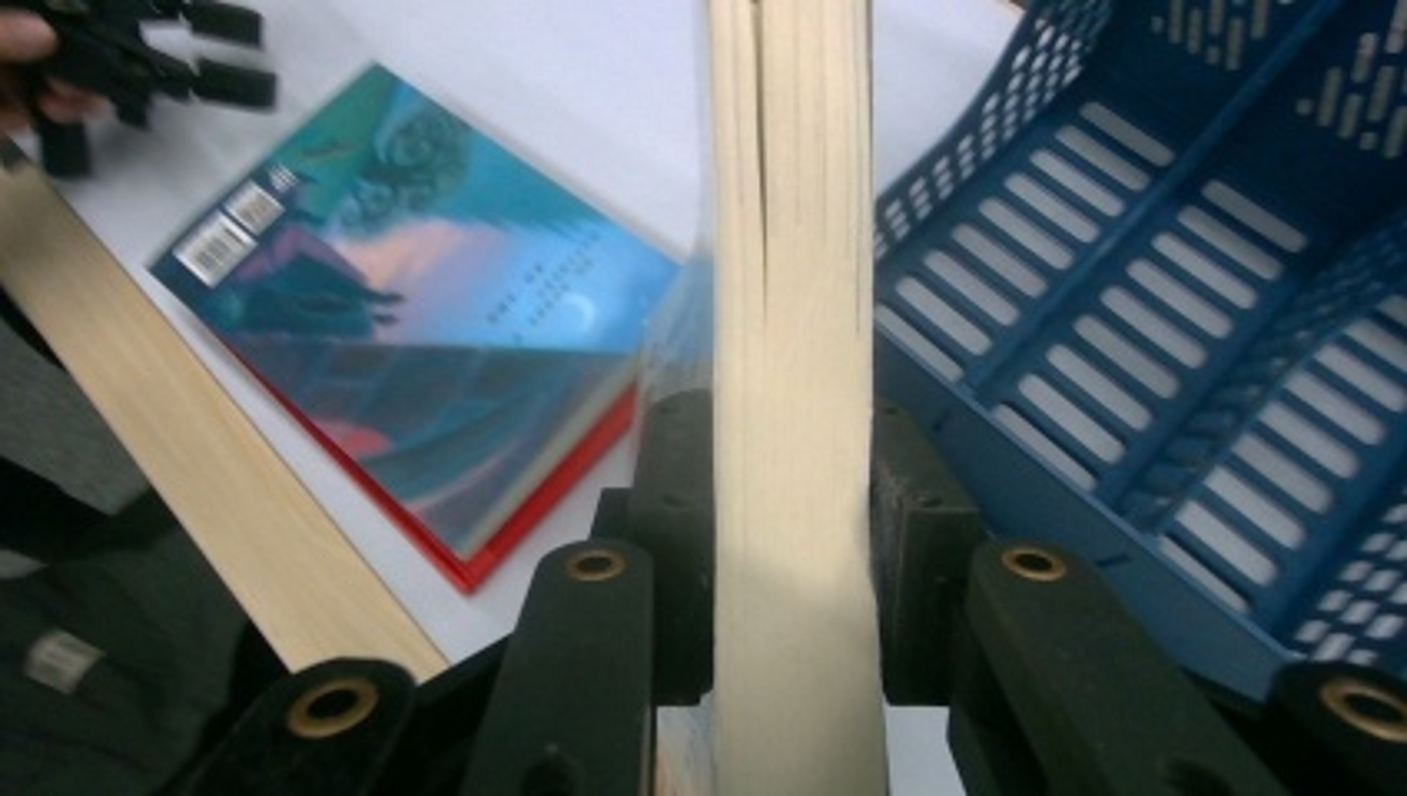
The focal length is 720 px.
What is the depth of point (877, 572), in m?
0.09
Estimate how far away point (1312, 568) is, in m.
0.33
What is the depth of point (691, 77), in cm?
45.3
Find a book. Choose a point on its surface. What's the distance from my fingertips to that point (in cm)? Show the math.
Where the fingertips would meet: pixel (759, 440), depth: about 11.2 cm
Book: pixel (413, 283), depth: about 35.9 cm
Forward = object depth - fingertip depth = 35.9 - 11.2 = 24.7 cm
Right of the fingertips: about -15.3 cm
Down from the fingertips: about -6.4 cm
Total distance = sqrt(forward^2 + right^2 + down^2) = sqrt(24.7^2 + (-15.3)^2 + (-6.4)^2) = 29.8 cm
